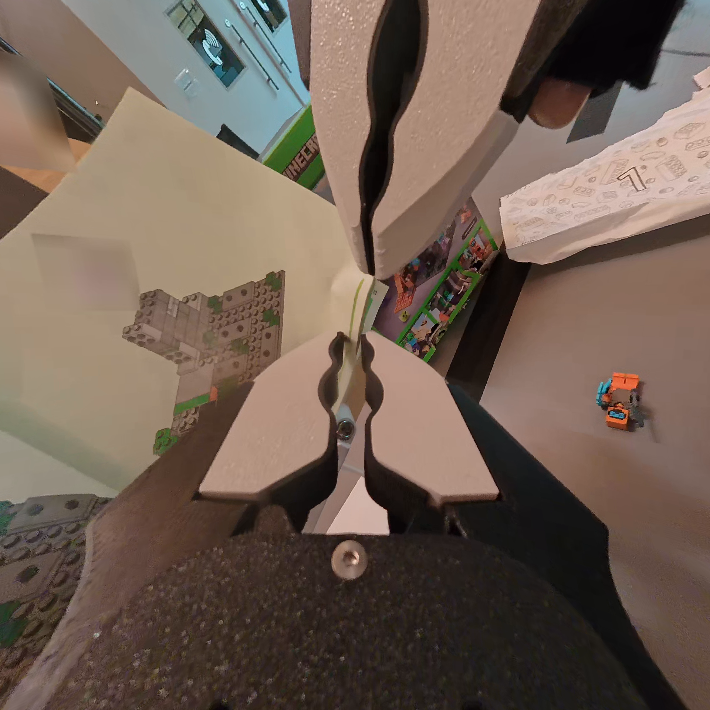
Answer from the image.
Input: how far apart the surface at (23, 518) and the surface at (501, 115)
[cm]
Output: about 20.5 centimeters
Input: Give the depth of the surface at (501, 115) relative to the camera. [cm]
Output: about 6.6 centimeters
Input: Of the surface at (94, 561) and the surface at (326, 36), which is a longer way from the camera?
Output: the surface at (326, 36)
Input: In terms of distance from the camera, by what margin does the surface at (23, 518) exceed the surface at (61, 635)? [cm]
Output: about 7.2 centimeters
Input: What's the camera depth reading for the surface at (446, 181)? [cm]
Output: about 7.7 centimeters
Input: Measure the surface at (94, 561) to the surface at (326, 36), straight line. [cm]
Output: about 13.0 centimeters
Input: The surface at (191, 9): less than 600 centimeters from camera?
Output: yes
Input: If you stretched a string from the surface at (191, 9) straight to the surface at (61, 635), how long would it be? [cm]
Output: about 560.5 centimeters
